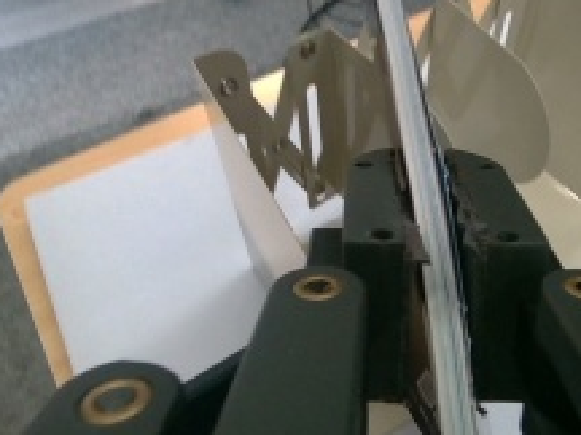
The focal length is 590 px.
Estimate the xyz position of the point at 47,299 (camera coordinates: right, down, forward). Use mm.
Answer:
(-155, 53, 407)

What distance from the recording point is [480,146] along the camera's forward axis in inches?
12.99

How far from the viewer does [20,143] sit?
1404 millimetres

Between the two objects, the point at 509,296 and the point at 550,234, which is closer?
the point at 509,296

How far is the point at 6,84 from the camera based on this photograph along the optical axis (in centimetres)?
152.9

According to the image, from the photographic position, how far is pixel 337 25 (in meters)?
1.56

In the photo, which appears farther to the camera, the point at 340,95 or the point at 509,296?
the point at 340,95

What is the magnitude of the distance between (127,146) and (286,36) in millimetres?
1150

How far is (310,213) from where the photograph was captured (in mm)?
401

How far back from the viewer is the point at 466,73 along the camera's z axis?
0.31 m

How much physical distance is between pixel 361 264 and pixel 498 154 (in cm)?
25.8

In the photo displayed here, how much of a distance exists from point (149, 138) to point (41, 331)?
17.2cm

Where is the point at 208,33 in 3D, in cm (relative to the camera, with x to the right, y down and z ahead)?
(-20.9, -48.8, 158.5)

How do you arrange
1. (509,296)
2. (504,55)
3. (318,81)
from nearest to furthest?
1. (509,296)
2. (504,55)
3. (318,81)

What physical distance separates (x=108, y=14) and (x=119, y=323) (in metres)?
1.47

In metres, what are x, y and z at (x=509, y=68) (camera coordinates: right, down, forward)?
(0.108, -0.074, 0.274)

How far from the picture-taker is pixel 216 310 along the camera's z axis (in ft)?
1.25

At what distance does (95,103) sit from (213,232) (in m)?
1.15

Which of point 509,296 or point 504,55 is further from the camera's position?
point 504,55

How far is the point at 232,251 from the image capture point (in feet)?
1.32

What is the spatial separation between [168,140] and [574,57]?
0.31 meters

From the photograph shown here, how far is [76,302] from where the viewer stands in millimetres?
396

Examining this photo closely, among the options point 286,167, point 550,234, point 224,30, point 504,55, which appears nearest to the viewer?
point 504,55
